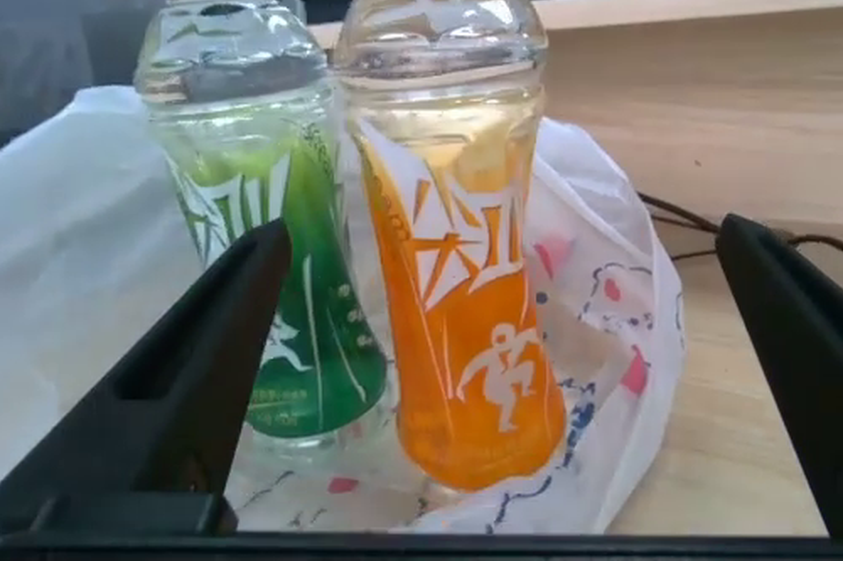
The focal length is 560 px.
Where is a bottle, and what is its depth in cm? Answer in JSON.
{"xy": [235, 86], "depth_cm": 18.3}
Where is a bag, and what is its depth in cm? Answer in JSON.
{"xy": [66, 263], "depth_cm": 24.3}
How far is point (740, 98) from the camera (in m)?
0.403
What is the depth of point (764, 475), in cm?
21.8
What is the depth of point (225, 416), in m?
0.088
